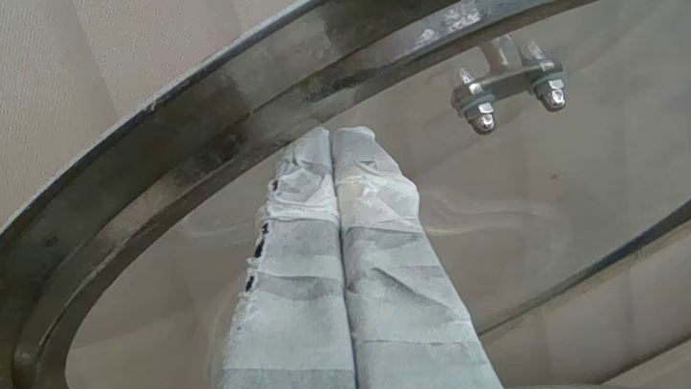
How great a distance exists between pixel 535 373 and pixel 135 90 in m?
0.363

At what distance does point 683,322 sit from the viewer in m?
0.524

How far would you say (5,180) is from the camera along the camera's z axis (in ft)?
0.984

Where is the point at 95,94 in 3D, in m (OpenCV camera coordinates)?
(-0.125, -0.050, 0.302)

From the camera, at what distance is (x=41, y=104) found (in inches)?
11.56

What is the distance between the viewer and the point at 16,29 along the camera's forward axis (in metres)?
0.277

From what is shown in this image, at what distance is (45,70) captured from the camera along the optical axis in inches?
11.37

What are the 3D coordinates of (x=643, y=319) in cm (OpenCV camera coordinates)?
(22.7, 9.6, 50.8)

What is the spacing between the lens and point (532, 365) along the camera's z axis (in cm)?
49.0

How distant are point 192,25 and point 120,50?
38 mm

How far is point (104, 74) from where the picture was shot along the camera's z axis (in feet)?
0.985

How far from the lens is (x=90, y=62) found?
29.5cm
